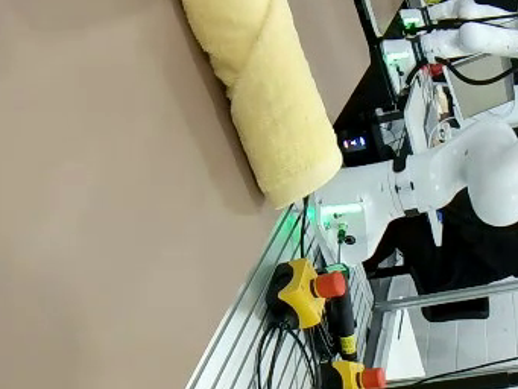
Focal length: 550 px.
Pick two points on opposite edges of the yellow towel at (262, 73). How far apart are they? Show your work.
Real size ≈ 6.9 cm
Edges: (227, 89), (304, 56)
Size in pixels = sqrt((304 - 227)^2 + (89 - 56)^2) = 84 px
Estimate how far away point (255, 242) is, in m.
0.474
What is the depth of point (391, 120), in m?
2.283
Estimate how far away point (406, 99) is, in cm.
223.2
